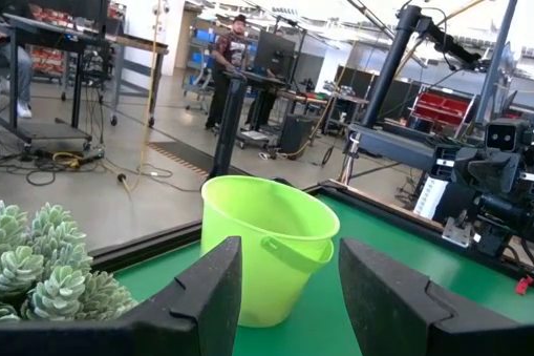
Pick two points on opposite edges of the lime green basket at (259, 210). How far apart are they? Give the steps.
Physical size ≈ 17.1 cm
Opposite edges: (270, 181), (270, 326)
Apparent size = 326 − 181 = 145 px
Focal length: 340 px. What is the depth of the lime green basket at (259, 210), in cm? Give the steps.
Depth = focal length × physical size ÷ apparent size = 340 × 17.1 ÷ 145 = 40.1 cm
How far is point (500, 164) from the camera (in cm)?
49.2
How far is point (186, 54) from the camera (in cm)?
606.2
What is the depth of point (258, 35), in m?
4.52
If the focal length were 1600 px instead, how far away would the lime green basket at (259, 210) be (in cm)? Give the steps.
Depth = focal length × physical size ÷ apparent size = 1600 × 17.1 ÷ 145 = 188.7 cm
